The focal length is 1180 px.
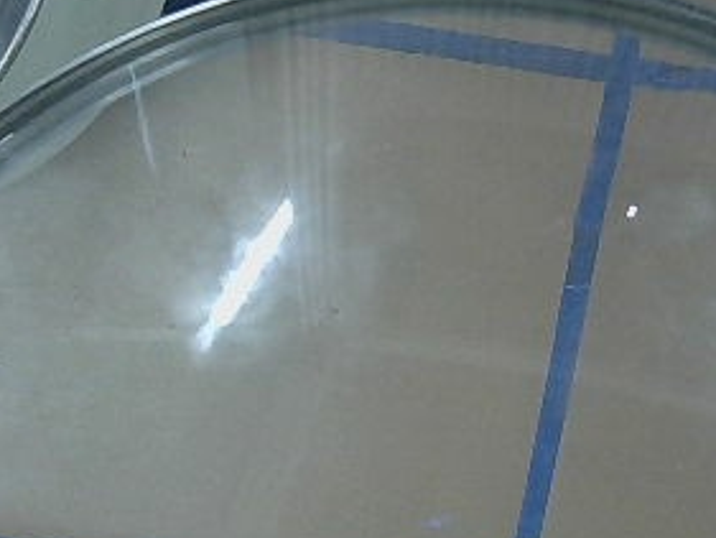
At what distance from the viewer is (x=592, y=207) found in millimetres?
448

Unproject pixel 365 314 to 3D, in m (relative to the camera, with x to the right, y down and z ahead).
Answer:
(0.003, 0.018, 0.466)

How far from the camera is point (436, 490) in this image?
1.566 feet

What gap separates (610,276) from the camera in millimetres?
456

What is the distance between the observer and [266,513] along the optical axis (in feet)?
1.618

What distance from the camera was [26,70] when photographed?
339 mm

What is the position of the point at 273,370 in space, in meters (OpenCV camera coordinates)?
(-0.034, 0.042, 0.480)

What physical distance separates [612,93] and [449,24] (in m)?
0.063

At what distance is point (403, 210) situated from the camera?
44.1 cm

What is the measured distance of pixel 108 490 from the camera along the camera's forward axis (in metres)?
0.489

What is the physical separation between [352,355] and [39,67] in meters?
0.185

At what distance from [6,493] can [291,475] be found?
0.383ft

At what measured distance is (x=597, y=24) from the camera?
20.7 centimetres

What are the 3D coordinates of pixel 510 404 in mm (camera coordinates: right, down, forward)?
(61, 54, 467)

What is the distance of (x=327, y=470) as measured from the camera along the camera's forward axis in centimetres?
48.4

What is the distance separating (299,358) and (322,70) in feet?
0.440
